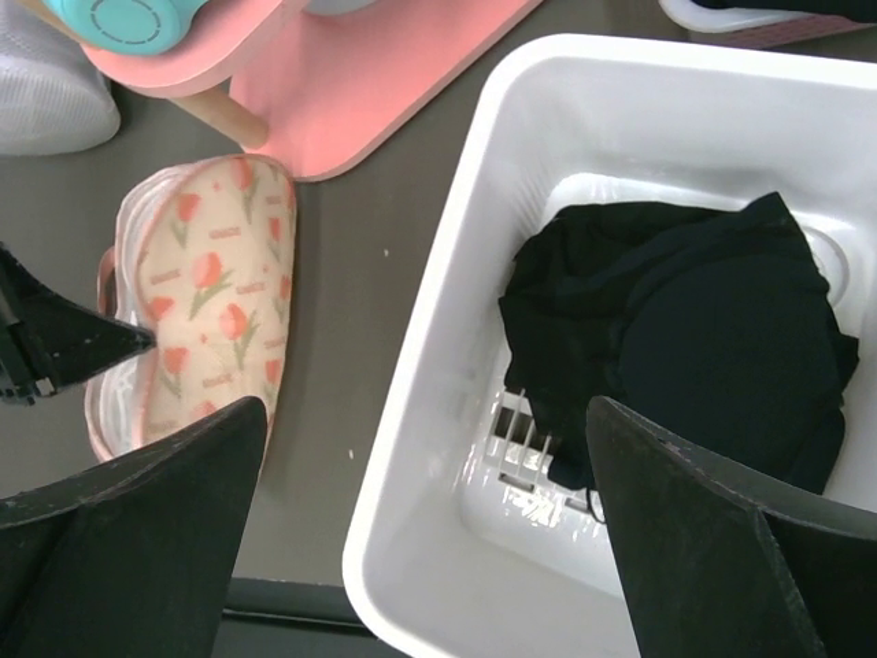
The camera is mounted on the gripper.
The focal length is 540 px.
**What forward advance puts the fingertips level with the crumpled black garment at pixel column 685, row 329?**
11.4 centimetres or so.

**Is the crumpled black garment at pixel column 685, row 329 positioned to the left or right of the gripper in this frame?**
right

